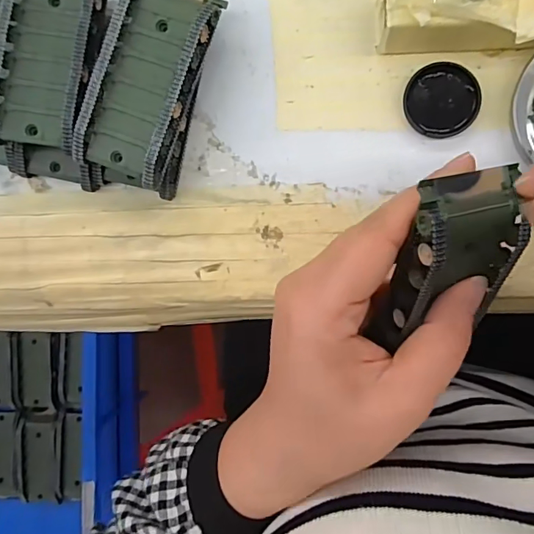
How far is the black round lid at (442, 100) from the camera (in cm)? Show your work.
Endpoints: (402, 100), (481, 100)
Real span ~ 3.9 cm
Apparent span = 481 - 402 = 79 px
Focal length ~ 470 px
Depth = focal length * real span / apparent span = 470 * 3.9 / 79 = 23.2 cm
